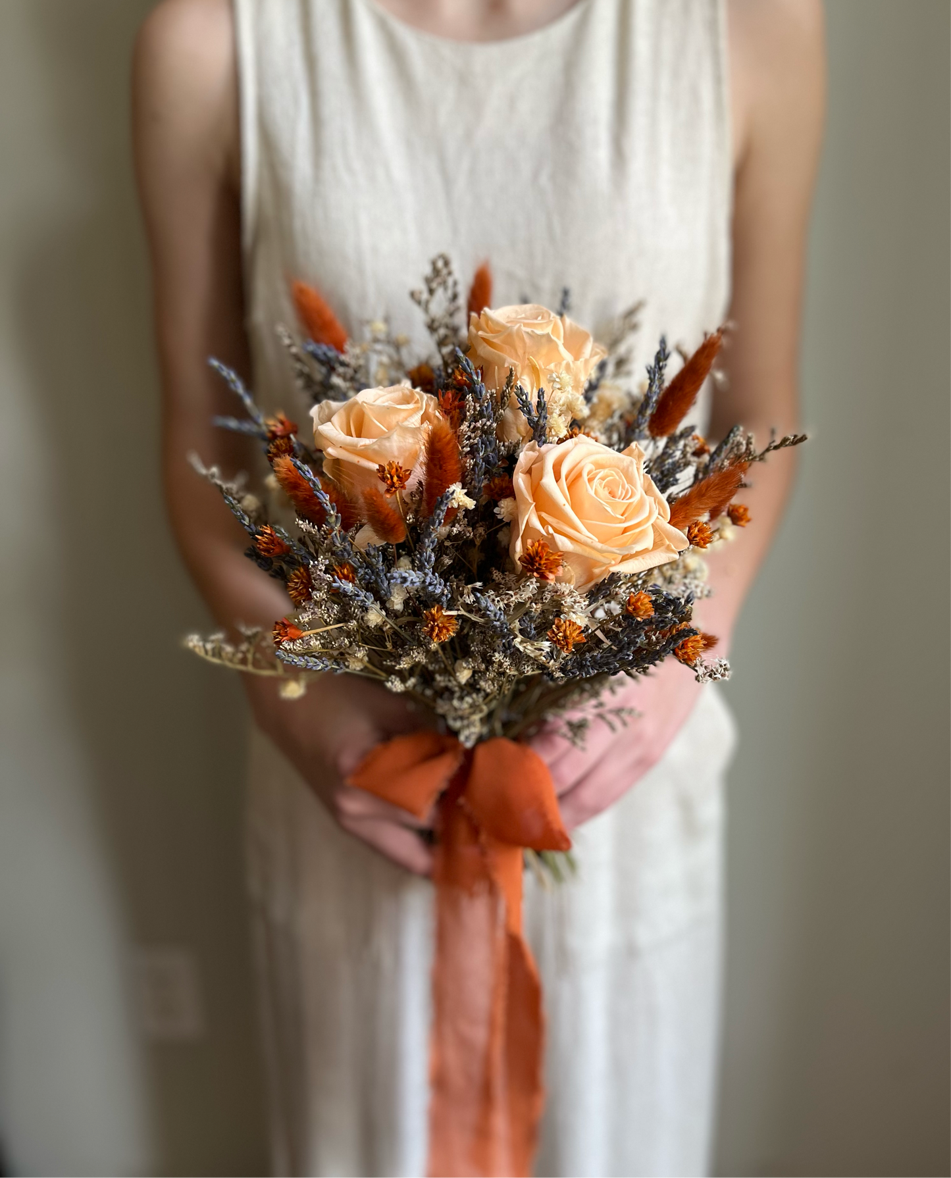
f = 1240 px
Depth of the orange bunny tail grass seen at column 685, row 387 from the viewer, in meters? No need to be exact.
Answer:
Approximately 0.52 meters
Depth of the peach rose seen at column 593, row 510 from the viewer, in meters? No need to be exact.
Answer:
Approximately 0.46 meters
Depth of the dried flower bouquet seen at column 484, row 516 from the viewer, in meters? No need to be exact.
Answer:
Approximately 0.52 meters
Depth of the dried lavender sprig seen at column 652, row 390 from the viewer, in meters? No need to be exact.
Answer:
Approximately 0.53 meters
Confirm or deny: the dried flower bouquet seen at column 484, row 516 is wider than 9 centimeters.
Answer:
Yep
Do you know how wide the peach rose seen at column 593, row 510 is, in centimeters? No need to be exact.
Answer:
Approximately 7 centimeters
